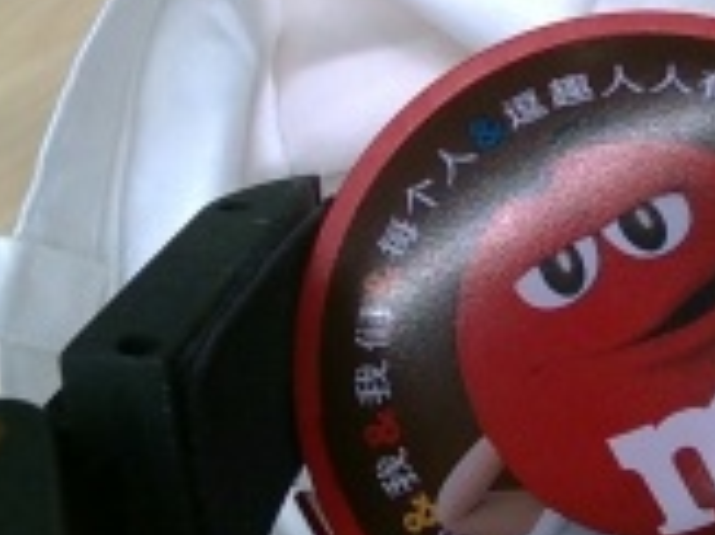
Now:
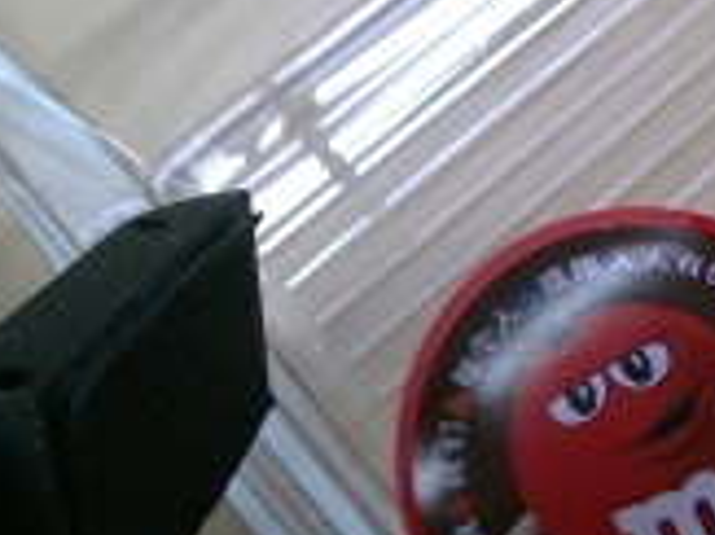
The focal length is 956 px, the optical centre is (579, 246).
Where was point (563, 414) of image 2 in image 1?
moved
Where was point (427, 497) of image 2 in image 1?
moved
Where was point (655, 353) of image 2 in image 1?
moved
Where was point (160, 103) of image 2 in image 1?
out of view
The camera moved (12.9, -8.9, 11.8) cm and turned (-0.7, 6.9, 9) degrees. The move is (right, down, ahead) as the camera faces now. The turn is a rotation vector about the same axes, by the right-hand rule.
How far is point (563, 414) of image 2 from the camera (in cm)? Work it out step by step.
Same point in image 1: it moved, so can't triangulate
Depth: about 12.2 cm
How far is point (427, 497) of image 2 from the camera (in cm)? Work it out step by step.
Same point in image 1: it moved, so can't triangulate
Depth: about 12.1 cm
